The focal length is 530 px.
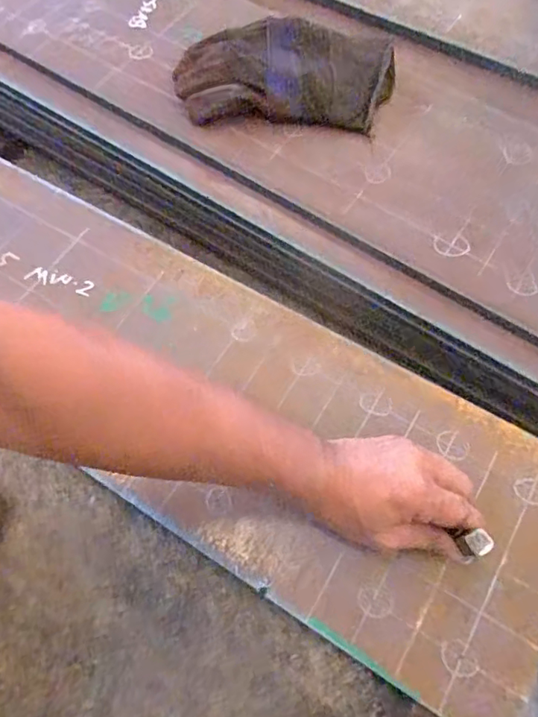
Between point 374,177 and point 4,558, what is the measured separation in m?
0.529

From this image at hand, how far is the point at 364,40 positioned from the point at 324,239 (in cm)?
25.2

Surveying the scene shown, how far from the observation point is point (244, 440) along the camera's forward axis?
0.326 m

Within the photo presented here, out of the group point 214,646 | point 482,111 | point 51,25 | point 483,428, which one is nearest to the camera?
point 483,428

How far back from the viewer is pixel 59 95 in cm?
60.1

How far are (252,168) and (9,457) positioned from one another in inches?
15.77

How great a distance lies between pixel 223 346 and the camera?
48.7cm

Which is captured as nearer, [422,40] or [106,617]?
[106,617]

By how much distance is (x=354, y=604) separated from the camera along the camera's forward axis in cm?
39.3

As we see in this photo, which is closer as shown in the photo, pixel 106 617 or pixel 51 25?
pixel 106 617

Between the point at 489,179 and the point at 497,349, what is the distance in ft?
0.570

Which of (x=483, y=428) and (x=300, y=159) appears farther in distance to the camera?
(x=300, y=159)

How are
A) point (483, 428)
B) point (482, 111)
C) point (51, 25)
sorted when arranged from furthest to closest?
point (51, 25), point (482, 111), point (483, 428)

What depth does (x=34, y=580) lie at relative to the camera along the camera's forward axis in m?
0.529

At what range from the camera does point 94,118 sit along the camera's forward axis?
0.584 m

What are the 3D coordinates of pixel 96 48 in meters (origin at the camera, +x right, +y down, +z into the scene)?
(-0.198, -0.355, 0.611)

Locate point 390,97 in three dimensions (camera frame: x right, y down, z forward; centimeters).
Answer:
(12.6, -27.2, 55.5)

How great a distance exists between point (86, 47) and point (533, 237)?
529 mm

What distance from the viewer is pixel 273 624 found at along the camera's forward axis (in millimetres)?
504

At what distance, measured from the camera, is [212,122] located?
1.788 feet

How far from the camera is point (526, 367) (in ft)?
1.489

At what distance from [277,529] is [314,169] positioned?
341 mm

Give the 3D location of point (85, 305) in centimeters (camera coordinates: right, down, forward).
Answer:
(-17.9, -5.2, 52.0)
